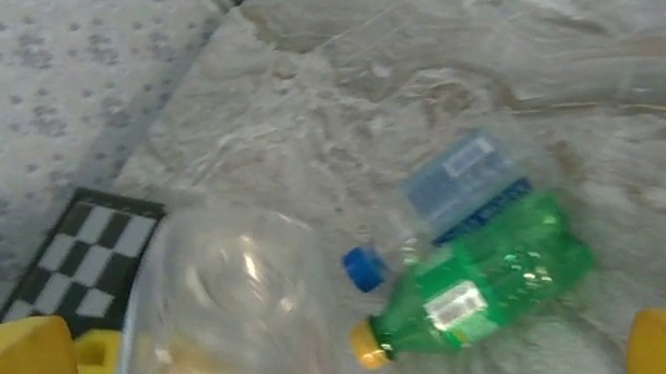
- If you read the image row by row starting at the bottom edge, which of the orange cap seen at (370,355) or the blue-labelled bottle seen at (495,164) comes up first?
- the orange cap
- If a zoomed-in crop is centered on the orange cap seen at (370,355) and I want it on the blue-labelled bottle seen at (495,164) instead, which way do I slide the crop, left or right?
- right
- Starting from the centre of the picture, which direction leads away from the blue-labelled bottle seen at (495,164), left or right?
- left
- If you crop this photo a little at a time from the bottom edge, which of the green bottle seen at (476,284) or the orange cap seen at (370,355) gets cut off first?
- the orange cap
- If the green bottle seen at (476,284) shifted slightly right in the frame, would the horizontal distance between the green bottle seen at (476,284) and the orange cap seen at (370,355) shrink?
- no
